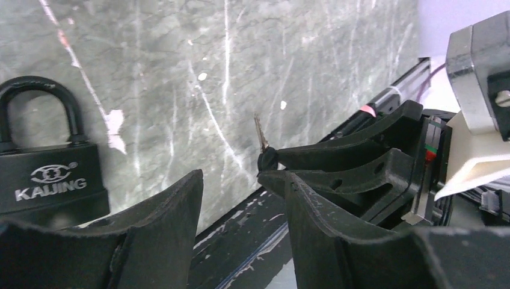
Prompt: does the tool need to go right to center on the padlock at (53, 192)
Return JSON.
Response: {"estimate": false}

